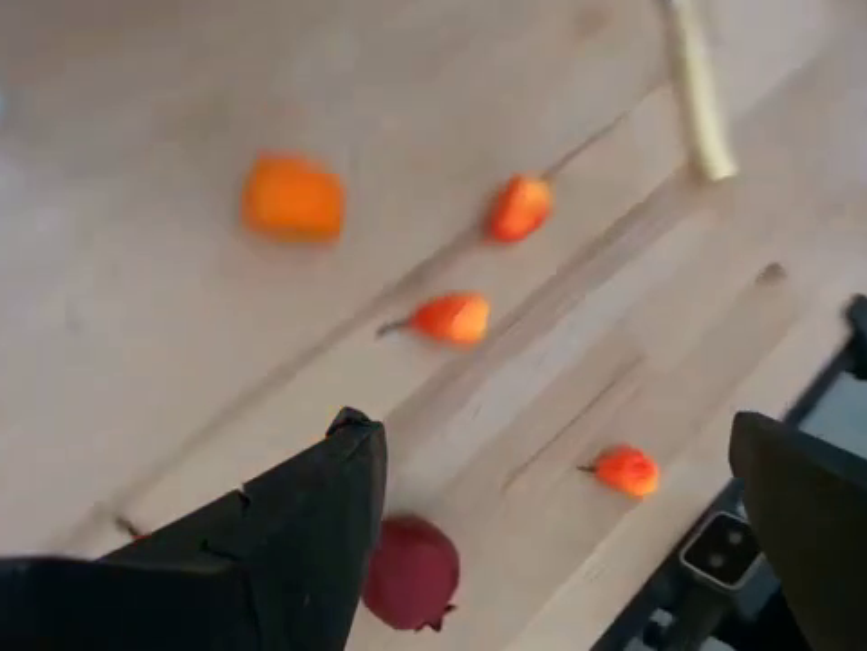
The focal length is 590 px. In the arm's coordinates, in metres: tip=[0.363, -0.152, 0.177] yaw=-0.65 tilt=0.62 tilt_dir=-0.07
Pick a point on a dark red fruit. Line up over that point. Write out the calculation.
Dark red fruit: pixel (412, 579)
Where the gripper would land: (324, 366)
Error right in the image ≈ 0.026 m
Error up in the image ≈ -0.088 m
Image right, in the arm's axes = (cos(yaw), sin(yaw)) = (cos(-0.65), sin(-0.65)) = (0.796, -0.605)
Image up, in the arm's axes = (-sin(yaw), cos(yaw)) = (0.605, 0.796)
Move = error right · image right + error up · image up = 0.026 · (0.796, -0.605) + (-0.088) · (0.605, 0.796) = (-0.033, -0.086) m
Goal = tip + move = (0.363, -0.152) + (-0.033, -0.086) = (0.330, -0.238) m
Distance to move = √((-0.033)² + (-0.086)²) = 0.092 m
Already lined up (within 0.02 m)? 0.092 ≥ 0.02, so no
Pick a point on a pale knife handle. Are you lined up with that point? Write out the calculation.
Pale knife handle: pixel (701, 96)
Where the gripper would land: (324, 366)
Error right in the image ≈ 0.223 m
Error up in the image ≈ 0.156 m
Image right, in the arm's axes = (cos(yaw), sin(yaw)) = (cos(-0.65), sin(-0.65)) = (0.796, -0.605)
Image up, in the arm's axes = (-sin(yaw), cos(yaw)) = (0.605, 0.796)
Move = error right · image right + error up · image up = 0.223 · (0.796, -0.605) + 0.156 · (0.605, 0.796) = (0.272, -0.011) m
Goal = tip + move = (0.363, -0.152) + (0.272, -0.011) = (0.635, -0.163) m
Distance to move = √(0.272² + (-0.011)²) = 0.272 m
Lined up (within 0.02 m)? 0.272 ≥ 0.02, so no
